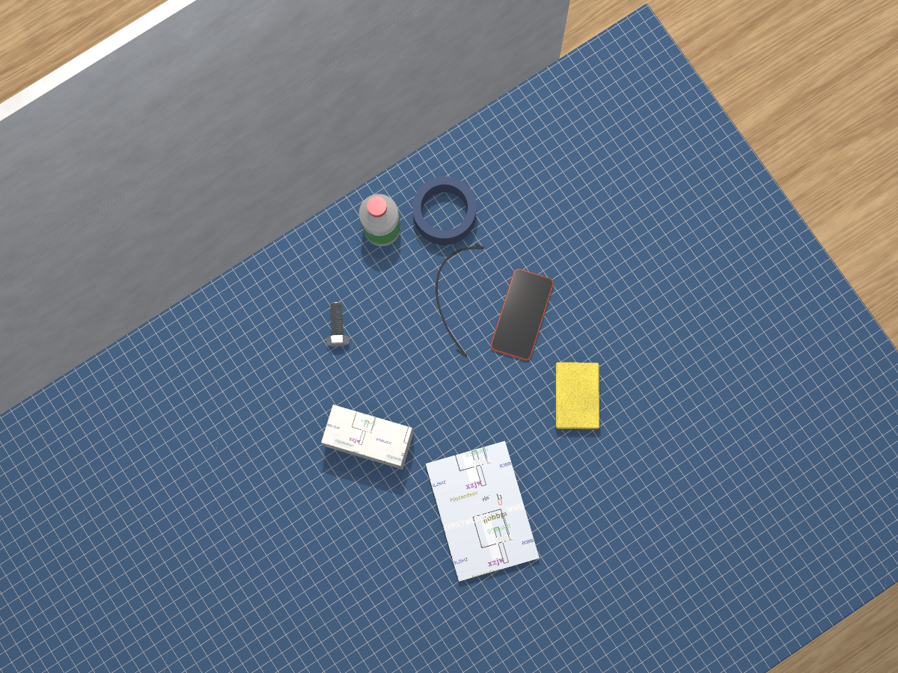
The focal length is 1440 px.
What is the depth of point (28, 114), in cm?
190.1
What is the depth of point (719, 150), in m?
2.372
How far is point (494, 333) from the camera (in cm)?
231.8
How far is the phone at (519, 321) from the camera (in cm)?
234.4
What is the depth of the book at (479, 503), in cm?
226.1
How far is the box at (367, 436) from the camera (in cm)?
225.3
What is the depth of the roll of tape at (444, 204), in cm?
232.9
